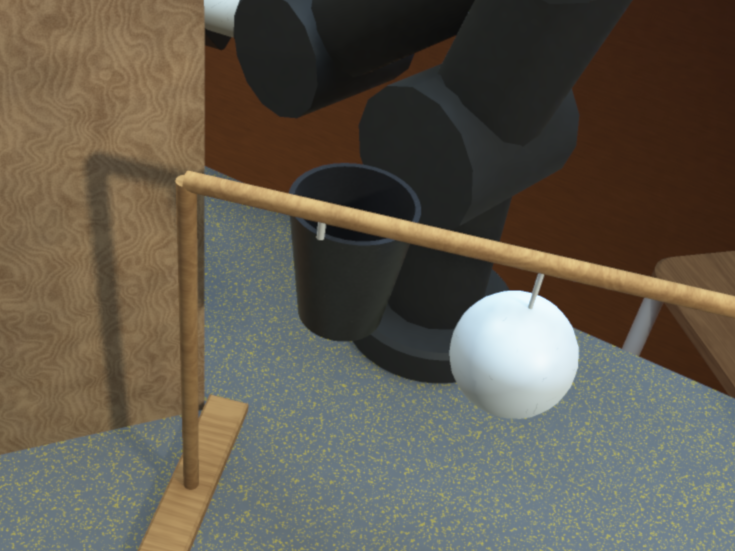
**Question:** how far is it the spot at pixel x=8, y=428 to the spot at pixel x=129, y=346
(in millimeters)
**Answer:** 101

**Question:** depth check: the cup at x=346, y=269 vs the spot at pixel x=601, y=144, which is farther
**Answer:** spot at pixel x=601, y=144

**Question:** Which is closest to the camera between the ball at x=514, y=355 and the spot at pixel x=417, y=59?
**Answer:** ball at x=514, y=355

